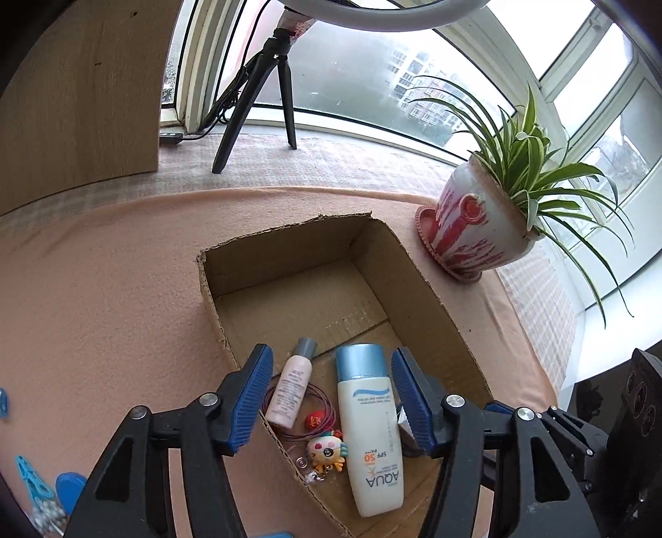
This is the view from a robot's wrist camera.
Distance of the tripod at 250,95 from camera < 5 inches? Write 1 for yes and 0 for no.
0
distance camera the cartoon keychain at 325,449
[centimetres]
14.8 centimetres
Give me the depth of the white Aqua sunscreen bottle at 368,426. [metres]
0.160 metres
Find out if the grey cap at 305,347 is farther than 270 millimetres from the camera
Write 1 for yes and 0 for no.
0
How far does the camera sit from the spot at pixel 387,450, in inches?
6.0 inches
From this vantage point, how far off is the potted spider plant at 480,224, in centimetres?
26.0 centimetres
